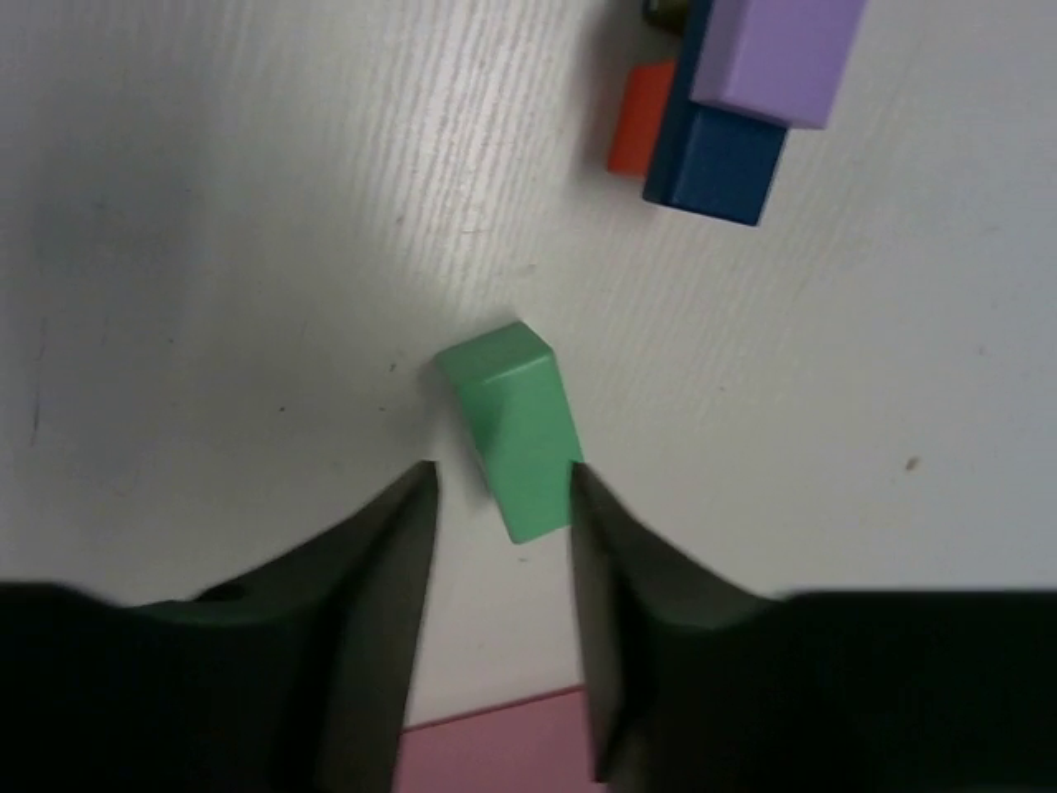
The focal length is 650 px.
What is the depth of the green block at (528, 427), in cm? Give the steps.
Physical span ≈ 2.8 cm
Endpoints: (478, 449), (568, 411)
Apparent span = √((568 − 478)² + (449 − 411)²) = 98 px
Distance = focal length × physical span / apparent span = 650 × 2.8 / 98 = 18.6 cm
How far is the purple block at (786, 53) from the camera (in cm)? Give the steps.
Physical span ≈ 3.1 cm
Endpoints: (706, 33), (843, 67)
Apparent span = √((843 − 706)² + (67 − 33)²) = 141 px
Distance = focal length × physical span / apparent span = 650 × 3.1 / 141 = 14.3 cm
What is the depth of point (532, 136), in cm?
18.5
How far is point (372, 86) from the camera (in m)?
0.168
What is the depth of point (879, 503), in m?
0.288
